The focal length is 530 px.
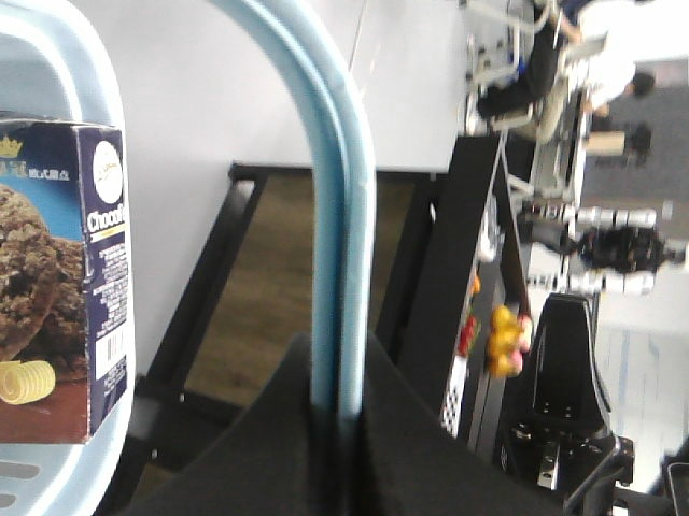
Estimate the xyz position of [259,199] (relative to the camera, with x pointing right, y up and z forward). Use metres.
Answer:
(-0.203, 0.109, 1.522)

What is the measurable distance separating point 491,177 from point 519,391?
0.871 m

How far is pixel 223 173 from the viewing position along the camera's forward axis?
5.116 feet

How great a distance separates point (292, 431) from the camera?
0.266 ft

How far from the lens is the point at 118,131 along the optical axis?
21.2cm

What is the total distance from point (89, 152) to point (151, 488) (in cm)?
126.2

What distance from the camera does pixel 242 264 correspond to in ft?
4.704

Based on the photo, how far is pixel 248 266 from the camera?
56.05 inches

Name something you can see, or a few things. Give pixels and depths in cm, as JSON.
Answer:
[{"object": "handle", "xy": [339, 194], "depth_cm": 8.5}]

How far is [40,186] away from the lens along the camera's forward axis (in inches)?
7.20

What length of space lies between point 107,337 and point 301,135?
5.774ft

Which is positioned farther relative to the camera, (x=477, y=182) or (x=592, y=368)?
(x=477, y=182)

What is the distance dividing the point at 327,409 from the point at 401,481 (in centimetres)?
2.0

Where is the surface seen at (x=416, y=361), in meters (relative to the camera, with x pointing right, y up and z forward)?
(0.167, -0.244, 1.040)

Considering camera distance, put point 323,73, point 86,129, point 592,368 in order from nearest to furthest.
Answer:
point 323,73
point 86,129
point 592,368

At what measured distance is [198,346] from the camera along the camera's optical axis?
1.387m

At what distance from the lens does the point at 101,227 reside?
203 mm
